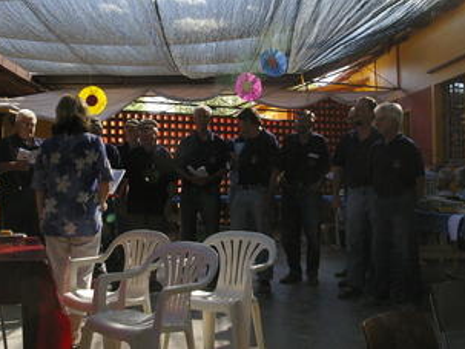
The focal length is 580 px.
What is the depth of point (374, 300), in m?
4.900
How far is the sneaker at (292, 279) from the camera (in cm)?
600.7
